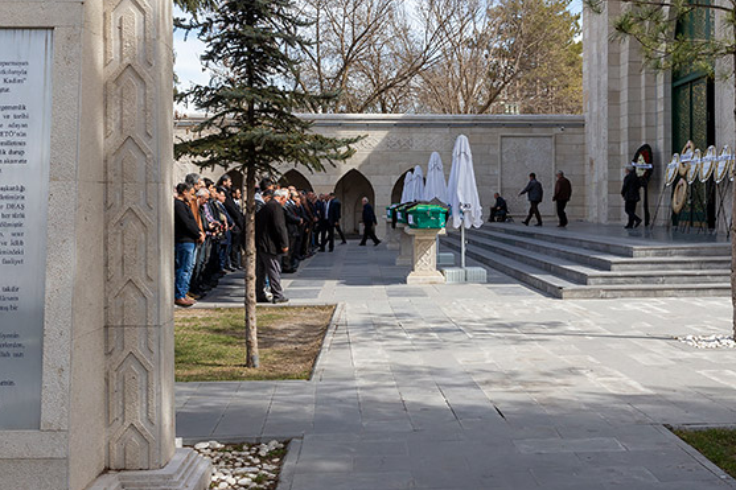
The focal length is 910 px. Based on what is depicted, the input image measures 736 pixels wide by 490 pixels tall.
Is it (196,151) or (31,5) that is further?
(196,151)

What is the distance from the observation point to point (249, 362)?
8785 millimetres

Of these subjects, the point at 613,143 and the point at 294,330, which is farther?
the point at 613,143

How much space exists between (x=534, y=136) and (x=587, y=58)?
4667mm

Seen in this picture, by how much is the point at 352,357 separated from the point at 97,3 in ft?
17.6

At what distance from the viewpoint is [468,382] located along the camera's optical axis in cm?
765

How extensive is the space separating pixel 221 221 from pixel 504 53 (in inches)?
1081

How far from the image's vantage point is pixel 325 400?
7.04 meters

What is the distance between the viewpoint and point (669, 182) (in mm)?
25529

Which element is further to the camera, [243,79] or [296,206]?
[296,206]

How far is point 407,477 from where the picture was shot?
198 inches

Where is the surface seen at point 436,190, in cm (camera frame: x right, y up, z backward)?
(157, 123, -2042)

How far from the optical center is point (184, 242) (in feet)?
45.0

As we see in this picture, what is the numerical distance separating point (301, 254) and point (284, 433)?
1704 centimetres

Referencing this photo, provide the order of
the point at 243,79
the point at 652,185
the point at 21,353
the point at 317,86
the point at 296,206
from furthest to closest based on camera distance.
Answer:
1. the point at 317,86
2. the point at 652,185
3. the point at 296,206
4. the point at 243,79
5. the point at 21,353

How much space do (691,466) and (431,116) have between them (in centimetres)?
3064

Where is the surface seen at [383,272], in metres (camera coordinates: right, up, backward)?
(0.36, -0.60, -19.95)

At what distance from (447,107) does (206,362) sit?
33.5 meters

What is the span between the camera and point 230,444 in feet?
19.2

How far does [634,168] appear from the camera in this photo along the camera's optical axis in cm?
2643

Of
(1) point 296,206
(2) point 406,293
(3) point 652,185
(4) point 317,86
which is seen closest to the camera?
(2) point 406,293

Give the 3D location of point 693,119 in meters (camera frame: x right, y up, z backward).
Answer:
(9.51, 3.67, -25.96)

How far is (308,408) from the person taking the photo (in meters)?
6.77
